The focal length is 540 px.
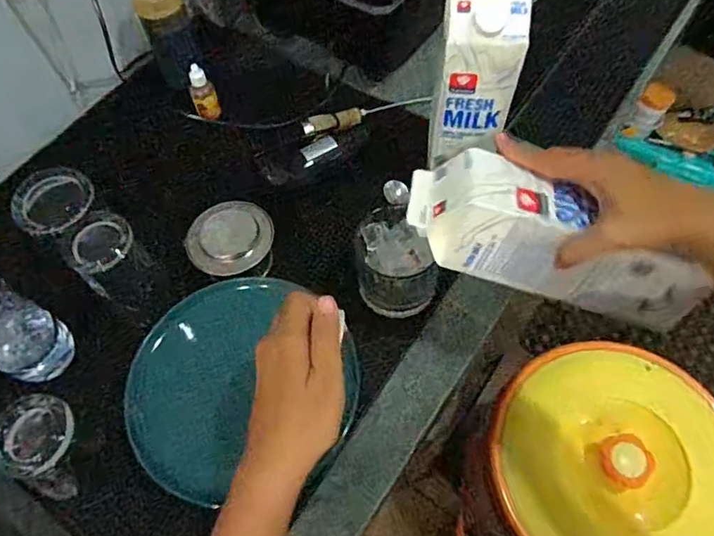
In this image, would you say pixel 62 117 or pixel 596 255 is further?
pixel 62 117

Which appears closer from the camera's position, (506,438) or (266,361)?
(266,361)

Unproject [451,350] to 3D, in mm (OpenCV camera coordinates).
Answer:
(99, 86, 563)

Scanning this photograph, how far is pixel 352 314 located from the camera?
563mm

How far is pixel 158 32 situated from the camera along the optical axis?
690 millimetres

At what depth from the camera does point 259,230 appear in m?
0.58

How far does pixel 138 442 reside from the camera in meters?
0.47

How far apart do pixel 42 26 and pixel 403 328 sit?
563 millimetres

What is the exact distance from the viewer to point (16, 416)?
438 millimetres

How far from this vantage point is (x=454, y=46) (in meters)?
0.49

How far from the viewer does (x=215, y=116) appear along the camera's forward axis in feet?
2.38

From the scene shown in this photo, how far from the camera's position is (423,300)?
56.4cm

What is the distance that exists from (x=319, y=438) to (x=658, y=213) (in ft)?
5.20

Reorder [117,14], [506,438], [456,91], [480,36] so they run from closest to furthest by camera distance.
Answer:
1. [480,36]
2. [456,91]
3. [506,438]
4. [117,14]

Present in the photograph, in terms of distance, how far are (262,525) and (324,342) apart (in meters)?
0.11

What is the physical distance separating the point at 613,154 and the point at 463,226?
1.34m

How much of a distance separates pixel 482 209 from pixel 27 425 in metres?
0.41

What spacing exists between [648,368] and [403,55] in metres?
0.53

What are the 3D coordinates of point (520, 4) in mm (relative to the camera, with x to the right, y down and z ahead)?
(143, -229, 473)

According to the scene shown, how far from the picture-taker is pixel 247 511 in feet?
1.05

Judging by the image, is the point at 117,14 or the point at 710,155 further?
the point at 710,155

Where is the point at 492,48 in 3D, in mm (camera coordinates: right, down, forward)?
(121, -197, 485)

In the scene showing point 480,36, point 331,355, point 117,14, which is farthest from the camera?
point 117,14
